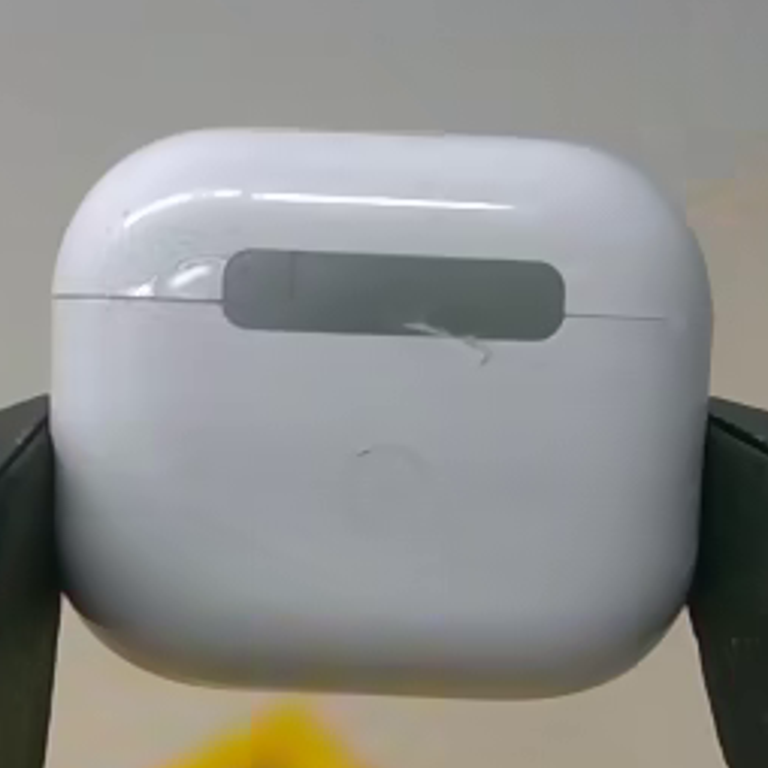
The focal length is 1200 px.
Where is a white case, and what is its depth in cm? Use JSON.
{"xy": [427, 491], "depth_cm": 8.8}
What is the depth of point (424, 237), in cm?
8.8
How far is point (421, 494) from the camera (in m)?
0.088
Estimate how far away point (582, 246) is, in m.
0.087
